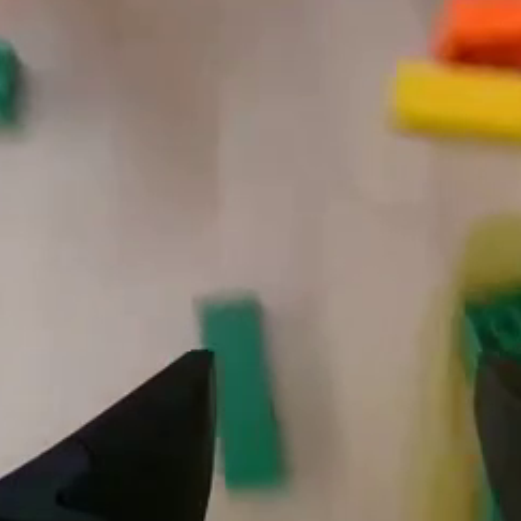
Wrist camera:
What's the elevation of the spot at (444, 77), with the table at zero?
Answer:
The spot at (444, 77) is 0.7 inches above the table.
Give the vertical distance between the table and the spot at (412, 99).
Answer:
Relative to the table, the height of the spot at (412, 99) is 0.6 inches.
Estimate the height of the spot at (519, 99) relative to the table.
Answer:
Relative to the table, the height of the spot at (519, 99) is 0.7 inches.
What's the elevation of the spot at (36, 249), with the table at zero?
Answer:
Relative to the table, the height of the spot at (36, 249) is 0.0 inches.
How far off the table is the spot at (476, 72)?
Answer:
Relative to the table, the height of the spot at (476, 72) is 0.7 inches.
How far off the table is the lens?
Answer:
The lens's height over the table is 11.4 inches.
